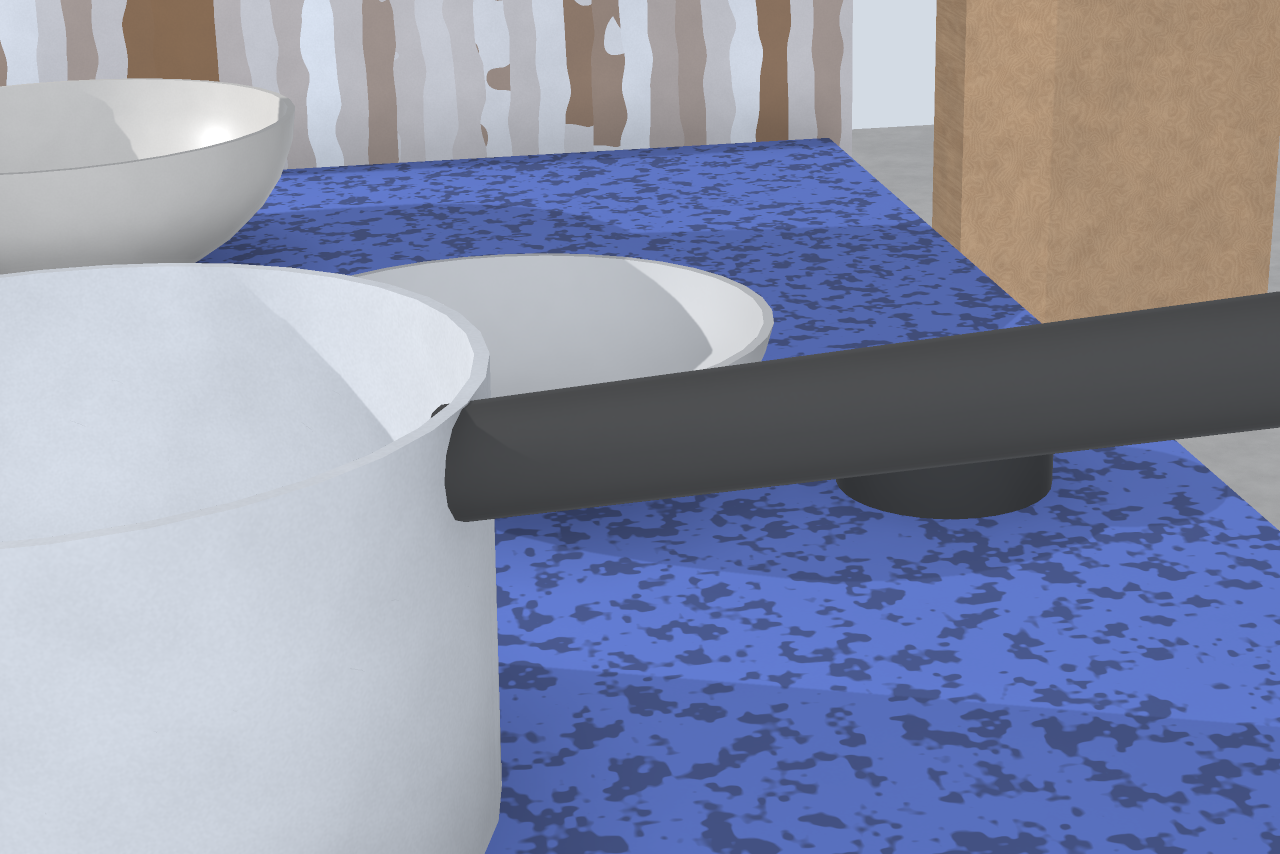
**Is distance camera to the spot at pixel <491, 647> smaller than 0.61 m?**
yes

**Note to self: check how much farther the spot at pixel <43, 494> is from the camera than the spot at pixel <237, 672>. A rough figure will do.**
about 0.15 m

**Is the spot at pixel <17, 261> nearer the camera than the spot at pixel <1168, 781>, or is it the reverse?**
the spot at pixel <1168, 781>

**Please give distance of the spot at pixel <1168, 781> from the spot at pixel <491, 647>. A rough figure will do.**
about 0.14 m

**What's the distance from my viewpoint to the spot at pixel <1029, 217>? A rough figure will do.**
about 2.83 m

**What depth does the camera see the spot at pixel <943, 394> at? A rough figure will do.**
about 0.34 m

